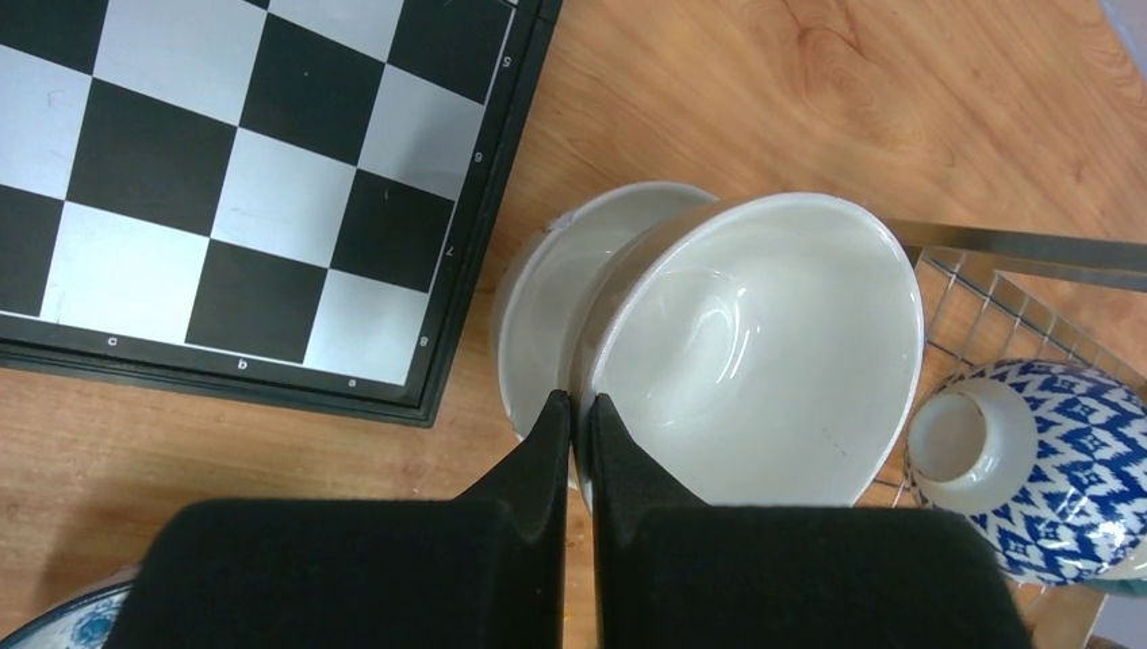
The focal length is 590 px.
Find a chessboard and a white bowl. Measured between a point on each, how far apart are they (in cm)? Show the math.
Chessboard: at (260, 145), depth ≈ 18.0 cm
White bowl: at (559, 260), depth ≈ 19.6 cm
Gap across the image ≈ 9.8 cm
Depth gap = 19.6 - 18.0 = 1.6 cm
Straight-line distance = sqrt(gap across the image^2 + depth gap^2) = sqrt(9.8^2 + 1.6^2) = 9.9 cm
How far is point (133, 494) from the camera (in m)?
0.205
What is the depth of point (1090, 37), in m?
0.390
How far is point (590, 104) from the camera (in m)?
0.246
